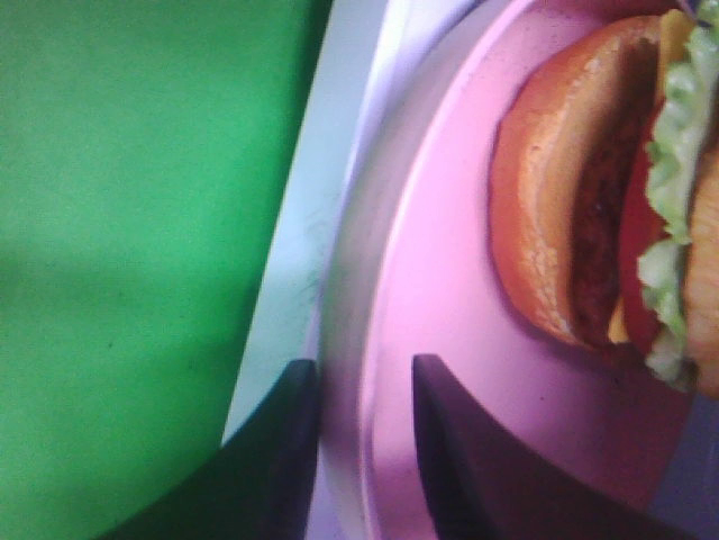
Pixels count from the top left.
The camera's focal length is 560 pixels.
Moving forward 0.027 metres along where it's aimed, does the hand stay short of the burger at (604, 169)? yes
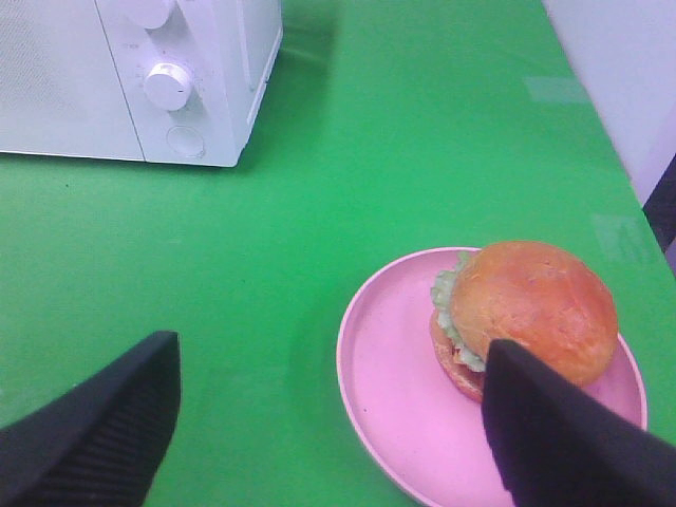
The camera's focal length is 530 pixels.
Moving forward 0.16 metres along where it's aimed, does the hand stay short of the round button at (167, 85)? yes
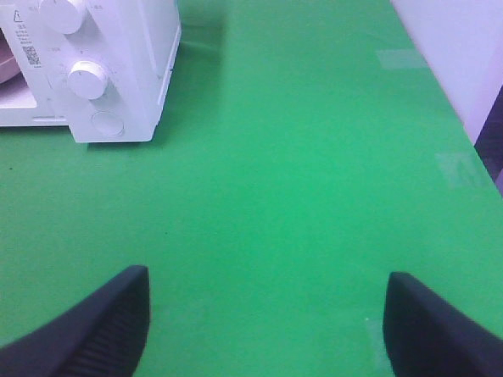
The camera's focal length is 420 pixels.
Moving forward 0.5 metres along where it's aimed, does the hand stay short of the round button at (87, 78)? no
